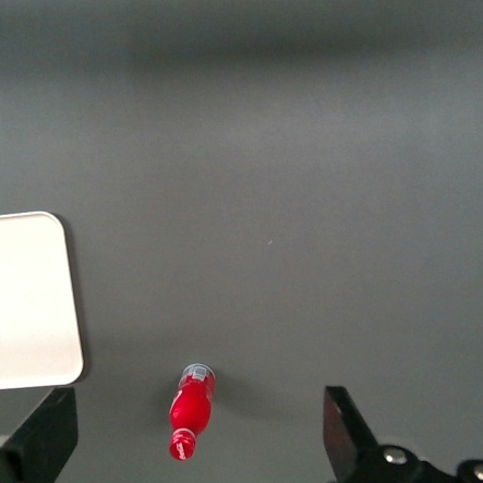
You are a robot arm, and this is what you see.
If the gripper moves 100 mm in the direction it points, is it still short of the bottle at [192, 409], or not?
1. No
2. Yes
2. Yes
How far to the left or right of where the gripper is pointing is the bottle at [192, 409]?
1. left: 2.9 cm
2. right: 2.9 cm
1. left: 2.9 cm
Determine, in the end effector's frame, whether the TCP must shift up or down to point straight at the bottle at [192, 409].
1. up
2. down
2. down
